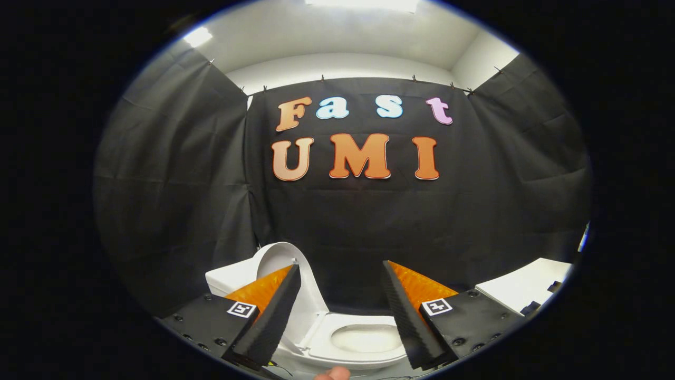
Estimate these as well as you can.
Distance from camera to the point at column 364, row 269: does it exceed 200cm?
no
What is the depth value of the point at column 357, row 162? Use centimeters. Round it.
105cm
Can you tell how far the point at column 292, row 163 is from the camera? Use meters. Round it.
1.14m
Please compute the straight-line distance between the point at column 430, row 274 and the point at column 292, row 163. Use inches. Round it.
50in
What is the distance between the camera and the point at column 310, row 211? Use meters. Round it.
1.10m
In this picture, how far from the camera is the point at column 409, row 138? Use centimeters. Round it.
103cm
